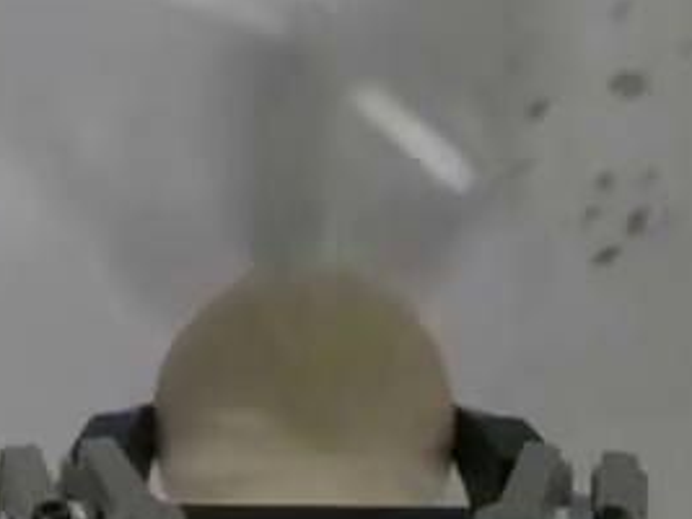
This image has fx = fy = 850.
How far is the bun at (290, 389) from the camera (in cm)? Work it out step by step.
Actual span ≈ 7.5 cm
Opposite edges: (156, 389), (449, 389)
Apparent span = 449 - 156 = 293 px
Depth = focal length · actual span / apparent span = 850 · 7.5 / 293 = 21.8 cm
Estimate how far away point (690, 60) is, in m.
0.347
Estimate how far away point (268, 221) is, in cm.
32.0
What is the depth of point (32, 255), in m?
0.310
